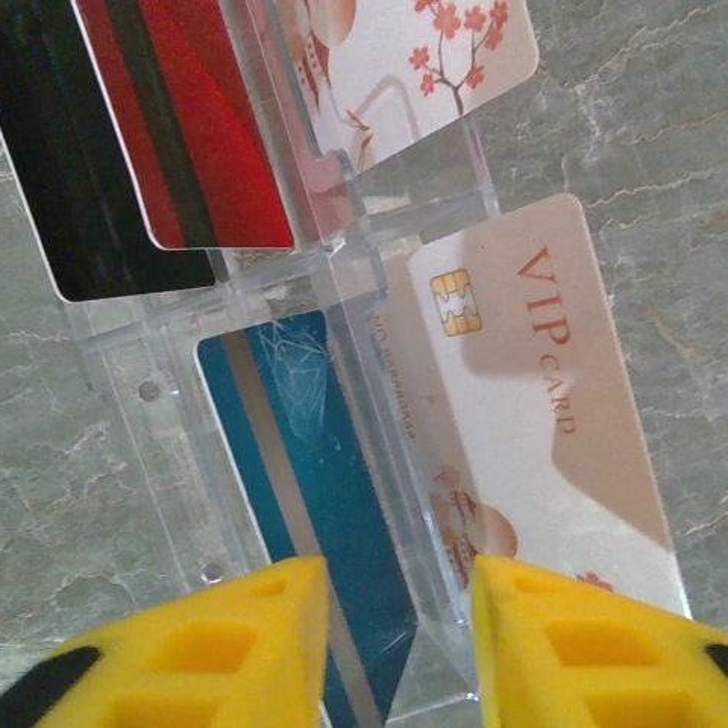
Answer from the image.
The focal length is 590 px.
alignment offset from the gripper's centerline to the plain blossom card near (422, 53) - right by 3 mm and up by 75 mm
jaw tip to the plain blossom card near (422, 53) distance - 82 mm
